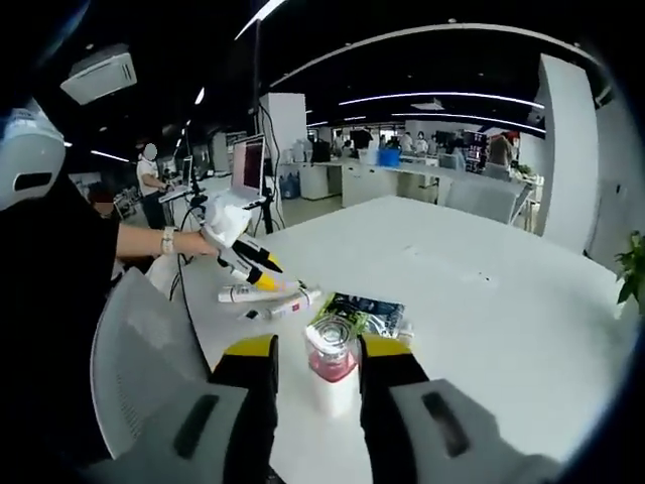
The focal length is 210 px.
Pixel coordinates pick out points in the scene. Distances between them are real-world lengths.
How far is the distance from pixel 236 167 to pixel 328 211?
7.970 ft

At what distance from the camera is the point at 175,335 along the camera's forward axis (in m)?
0.33

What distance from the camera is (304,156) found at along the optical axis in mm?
3765

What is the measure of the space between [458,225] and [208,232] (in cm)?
87.0

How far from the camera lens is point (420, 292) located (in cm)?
42.2

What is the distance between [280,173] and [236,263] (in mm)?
4019

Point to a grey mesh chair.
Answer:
[141,342]

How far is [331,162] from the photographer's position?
336.1 cm

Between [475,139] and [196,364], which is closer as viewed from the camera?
[196,364]

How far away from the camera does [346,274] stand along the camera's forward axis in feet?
1.69

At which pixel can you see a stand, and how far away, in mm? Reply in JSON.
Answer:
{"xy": [267, 214], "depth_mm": 952}

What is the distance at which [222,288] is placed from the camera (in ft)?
1.48

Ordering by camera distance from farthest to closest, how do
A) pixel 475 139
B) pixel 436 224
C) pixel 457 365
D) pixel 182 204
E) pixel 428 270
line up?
pixel 475 139
pixel 182 204
pixel 436 224
pixel 428 270
pixel 457 365

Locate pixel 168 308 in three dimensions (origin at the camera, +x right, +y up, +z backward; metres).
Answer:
(-0.324, -0.142, -0.355)

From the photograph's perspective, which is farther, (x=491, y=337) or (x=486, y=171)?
(x=486, y=171)

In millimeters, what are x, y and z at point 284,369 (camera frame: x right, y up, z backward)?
(-55, -199, -286)

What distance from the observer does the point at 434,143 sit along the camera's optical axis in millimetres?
4001

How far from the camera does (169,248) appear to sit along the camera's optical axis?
32.4cm

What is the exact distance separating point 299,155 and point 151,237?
154.63 inches
